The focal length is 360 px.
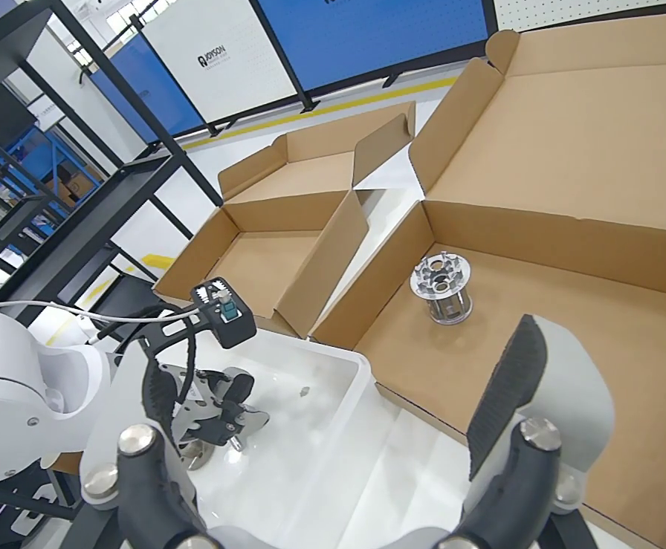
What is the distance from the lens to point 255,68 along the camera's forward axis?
2484mm

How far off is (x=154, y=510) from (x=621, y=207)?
34.8 cm

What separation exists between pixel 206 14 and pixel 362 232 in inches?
103.34

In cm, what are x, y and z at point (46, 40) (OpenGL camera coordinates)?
(-232.1, 189.4, -289.4)

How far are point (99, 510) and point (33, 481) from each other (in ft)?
4.566

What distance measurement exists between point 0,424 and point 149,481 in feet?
0.723

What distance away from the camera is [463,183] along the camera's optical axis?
14.99 inches

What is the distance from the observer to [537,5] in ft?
4.262

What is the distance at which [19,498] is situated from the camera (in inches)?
26.47

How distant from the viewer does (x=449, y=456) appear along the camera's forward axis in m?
0.283

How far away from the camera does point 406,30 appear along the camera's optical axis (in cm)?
173.4

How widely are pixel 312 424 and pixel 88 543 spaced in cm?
31.2

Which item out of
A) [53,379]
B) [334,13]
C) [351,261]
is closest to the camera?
[53,379]

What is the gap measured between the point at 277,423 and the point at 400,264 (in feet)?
0.735

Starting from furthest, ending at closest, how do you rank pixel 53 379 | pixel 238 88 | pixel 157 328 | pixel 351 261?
pixel 238 88, pixel 351 261, pixel 157 328, pixel 53 379

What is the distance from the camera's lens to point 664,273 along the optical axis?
262 mm

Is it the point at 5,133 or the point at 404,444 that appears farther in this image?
the point at 5,133

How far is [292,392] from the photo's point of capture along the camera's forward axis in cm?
40.1

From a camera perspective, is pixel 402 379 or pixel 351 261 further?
pixel 351 261

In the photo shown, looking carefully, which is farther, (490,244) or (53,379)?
(490,244)

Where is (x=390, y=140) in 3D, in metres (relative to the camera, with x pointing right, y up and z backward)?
(0.085, 0.197, -0.542)

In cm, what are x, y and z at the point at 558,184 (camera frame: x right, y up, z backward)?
(20.4, 8.0, -31.5)

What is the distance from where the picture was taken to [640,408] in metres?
0.232
